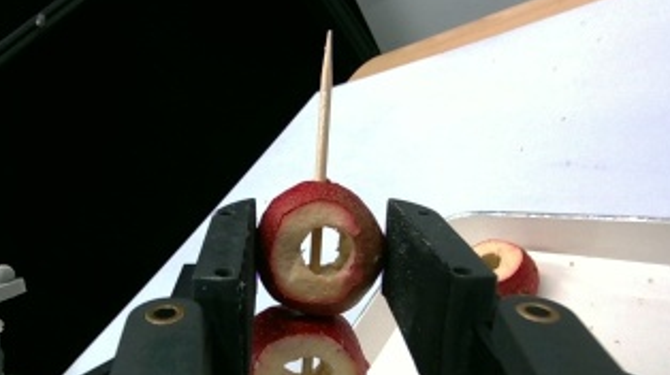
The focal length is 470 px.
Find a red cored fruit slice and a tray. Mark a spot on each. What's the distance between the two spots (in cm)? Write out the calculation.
Red cored fruit slice: pixel (316, 205), depth ≈ 8.4 cm
Tray: pixel (639, 271), depth ≈ 16.9 cm
Difference in the image plane ≈ 12.8 cm
Depth difference = 16.9 - 8.4 = 8.5 cm
Straight-line distance = √(difference in the image plane² + depth difference²) = √(12.8² + 8.5²) = 15.4 cm
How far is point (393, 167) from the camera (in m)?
0.349
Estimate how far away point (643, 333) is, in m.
0.154
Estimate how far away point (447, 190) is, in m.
0.285
